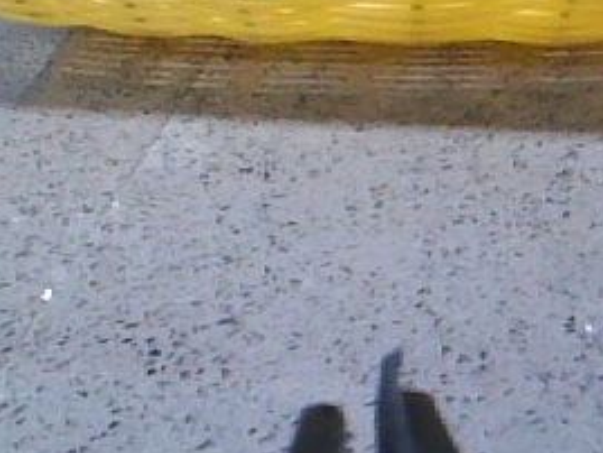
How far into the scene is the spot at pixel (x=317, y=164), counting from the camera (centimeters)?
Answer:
28.1
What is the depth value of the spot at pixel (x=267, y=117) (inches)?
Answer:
11.9
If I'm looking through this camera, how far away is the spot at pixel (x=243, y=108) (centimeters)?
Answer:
30.7
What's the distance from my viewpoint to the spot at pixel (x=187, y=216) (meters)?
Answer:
0.266
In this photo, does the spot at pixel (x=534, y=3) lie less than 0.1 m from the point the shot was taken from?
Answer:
No
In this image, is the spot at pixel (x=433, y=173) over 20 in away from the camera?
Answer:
No
